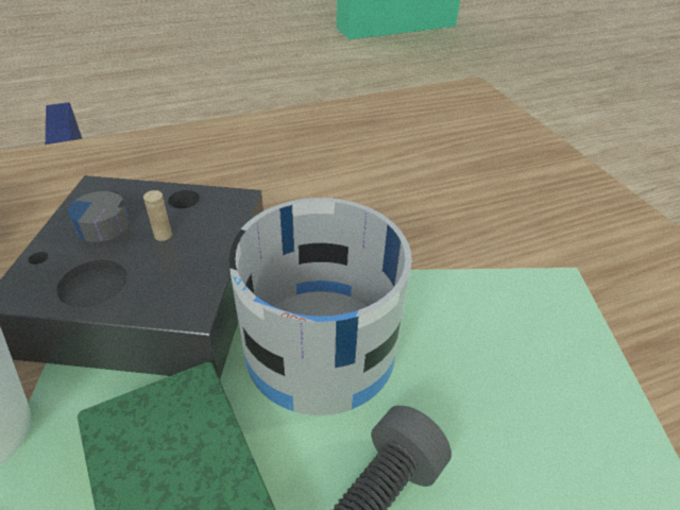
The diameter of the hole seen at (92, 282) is 0.038 metres.
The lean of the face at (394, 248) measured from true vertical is 0°.
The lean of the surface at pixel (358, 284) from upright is 0°.
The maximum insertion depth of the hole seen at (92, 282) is 0.006 metres.
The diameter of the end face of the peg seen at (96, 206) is 0.033 metres.
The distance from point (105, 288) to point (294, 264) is 0.112 metres.
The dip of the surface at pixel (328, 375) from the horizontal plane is 90°.
